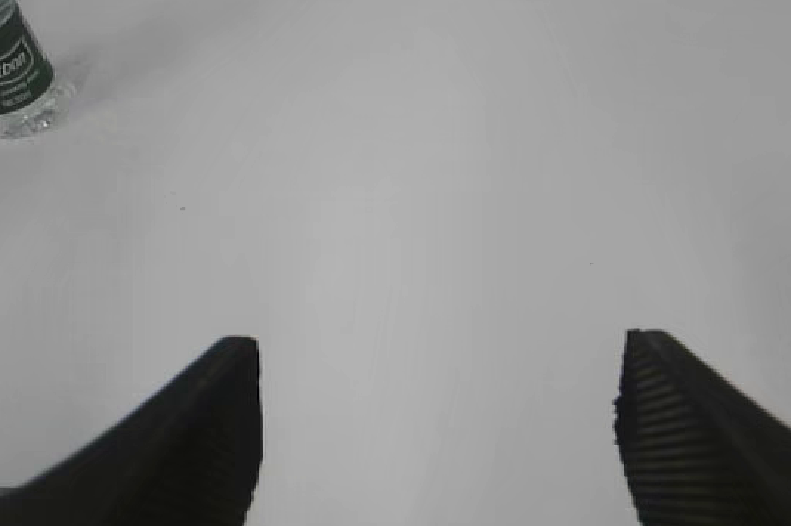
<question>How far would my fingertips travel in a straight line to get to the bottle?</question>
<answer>~43.0 cm.</answer>
